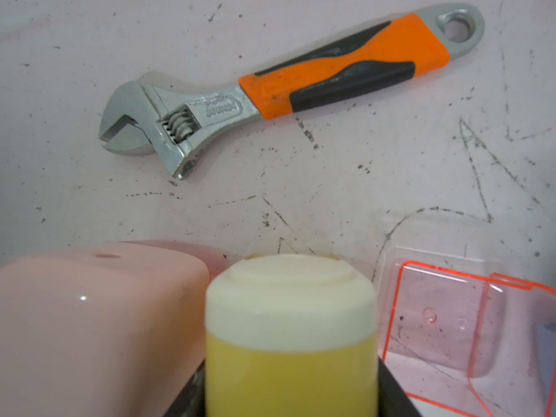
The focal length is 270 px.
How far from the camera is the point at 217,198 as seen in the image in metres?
0.15

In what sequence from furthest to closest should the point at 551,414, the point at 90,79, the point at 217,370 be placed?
the point at 90,79
the point at 551,414
the point at 217,370

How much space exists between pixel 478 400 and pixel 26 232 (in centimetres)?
26.7

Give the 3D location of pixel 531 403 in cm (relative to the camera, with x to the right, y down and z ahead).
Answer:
(12.2, 8.8, 12.3)

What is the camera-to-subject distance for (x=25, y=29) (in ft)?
0.59

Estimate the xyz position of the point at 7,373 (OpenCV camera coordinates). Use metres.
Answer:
(-0.076, 0.044, 0.080)

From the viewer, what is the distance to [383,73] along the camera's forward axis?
130mm

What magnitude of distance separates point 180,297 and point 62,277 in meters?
0.03

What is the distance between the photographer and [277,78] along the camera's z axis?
0.14 metres

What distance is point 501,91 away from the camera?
132mm

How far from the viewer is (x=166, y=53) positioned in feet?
0.54

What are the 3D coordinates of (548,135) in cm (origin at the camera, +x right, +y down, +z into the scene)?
(13.4, -3.4, 12.7)

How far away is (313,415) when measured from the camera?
0.06 m

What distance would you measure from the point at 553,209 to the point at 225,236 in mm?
166

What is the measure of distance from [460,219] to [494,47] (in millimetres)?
84

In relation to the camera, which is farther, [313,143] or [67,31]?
[67,31]

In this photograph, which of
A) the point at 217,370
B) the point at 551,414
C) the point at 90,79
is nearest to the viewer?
the point at 217,370

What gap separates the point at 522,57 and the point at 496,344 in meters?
0.14

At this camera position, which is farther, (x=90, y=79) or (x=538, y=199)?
(x=90, y=79)

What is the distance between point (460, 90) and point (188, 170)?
14.8 centimetres

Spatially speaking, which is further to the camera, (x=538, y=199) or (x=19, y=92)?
(x=19, y=92)

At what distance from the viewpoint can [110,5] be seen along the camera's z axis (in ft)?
0.56

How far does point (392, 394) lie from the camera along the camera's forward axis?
0.07 meters
